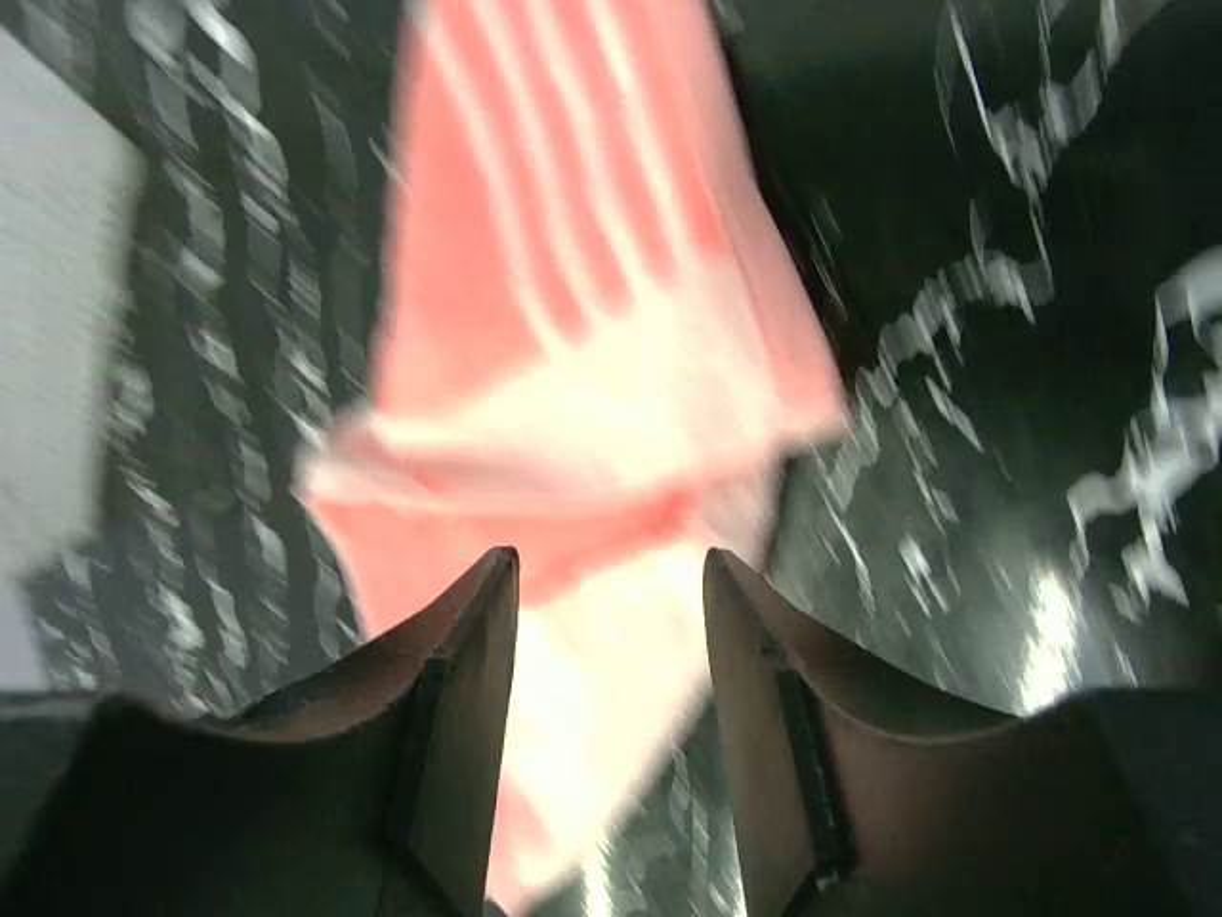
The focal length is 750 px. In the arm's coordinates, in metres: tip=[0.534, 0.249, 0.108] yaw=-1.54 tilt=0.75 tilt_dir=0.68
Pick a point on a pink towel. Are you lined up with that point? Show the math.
Pink towel: pixel (604, 367)
Spot straight below the gripper: (762, 453)
Offset right in the image ≈ -0.054 m
Offset up in the image ≈ 0.022 m
Image right, in the arm's axes = (cos(yaw), sin(yaw)) = (cos(-1.54), sin(-1.54)) = (0.031, -1.000)
Image up, in the arm's axes = (-sin(yaw), cos(yaw)) = (1.000, 0.031)
Move = offset right × image right + offset up × image up = -0.054 × (0.031, -1.000) + 0.022 × (1.000, 0.031) = (0.020, 0.055) m
New position = tip + move = (0.534, 0.249) + (0.020, 0.055) = (0.554, 0.304) m
Distance to move = √(0.020² + 0.055²) = 0.059 m
Lined up (within 0.02 m)? 0.059 ≥ 0.02, so no
